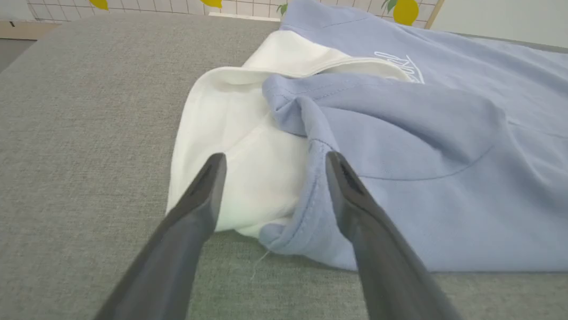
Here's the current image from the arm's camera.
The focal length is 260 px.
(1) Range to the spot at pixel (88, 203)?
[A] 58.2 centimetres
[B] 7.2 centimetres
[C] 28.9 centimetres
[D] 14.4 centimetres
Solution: [D]
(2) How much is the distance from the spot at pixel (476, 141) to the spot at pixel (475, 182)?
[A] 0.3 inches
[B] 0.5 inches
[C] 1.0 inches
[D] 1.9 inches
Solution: [C]
